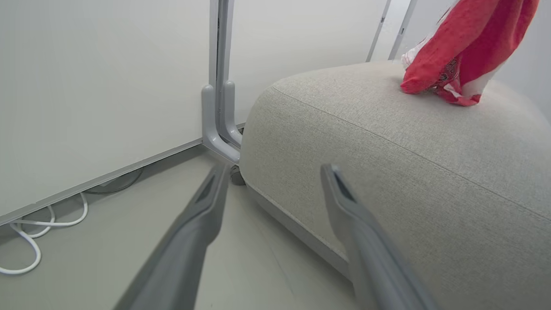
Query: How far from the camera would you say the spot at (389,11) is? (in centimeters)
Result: 123.7
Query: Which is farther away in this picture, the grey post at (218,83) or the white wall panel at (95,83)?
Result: grey post
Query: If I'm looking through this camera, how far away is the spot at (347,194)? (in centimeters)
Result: 8.2
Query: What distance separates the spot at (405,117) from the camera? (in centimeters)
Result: 34.7
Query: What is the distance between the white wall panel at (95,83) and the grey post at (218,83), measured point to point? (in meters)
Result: 0.306
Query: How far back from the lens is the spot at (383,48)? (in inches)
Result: 52.4
